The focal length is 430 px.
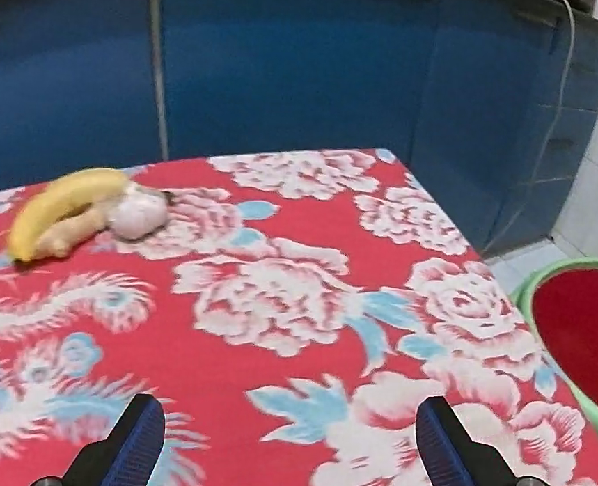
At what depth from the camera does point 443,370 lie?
0.869 feet

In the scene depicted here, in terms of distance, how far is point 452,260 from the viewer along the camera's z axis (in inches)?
14.13

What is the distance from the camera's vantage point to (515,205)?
1.12 meters

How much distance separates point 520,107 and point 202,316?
0.91 m

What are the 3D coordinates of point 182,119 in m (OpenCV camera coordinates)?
(-0.167, -0.182, 0.592)

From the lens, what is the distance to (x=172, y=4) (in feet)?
1.59

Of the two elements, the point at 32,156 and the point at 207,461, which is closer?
the point at 207,461

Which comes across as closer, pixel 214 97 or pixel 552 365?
pixel 552 365

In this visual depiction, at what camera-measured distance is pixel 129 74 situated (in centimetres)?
51.6

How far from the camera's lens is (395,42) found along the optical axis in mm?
657

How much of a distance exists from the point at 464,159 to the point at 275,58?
1.696 ft

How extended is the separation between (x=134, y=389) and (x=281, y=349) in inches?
3.83

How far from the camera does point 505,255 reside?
1263 millimetres

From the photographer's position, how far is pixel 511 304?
0.32m

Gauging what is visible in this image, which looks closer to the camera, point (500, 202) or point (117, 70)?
point (117, 70)

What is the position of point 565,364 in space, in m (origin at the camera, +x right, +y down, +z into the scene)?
(0.353, 0.150, 0.471)

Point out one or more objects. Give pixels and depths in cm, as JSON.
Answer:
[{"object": "garlic bulb", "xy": [139, 216], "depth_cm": 33.7}, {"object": "red floral cloth", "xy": [233, 340], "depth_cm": 27.4}, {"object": "banana", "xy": [60, 209], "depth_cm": 35.3}]

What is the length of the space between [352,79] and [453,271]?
0.44 m
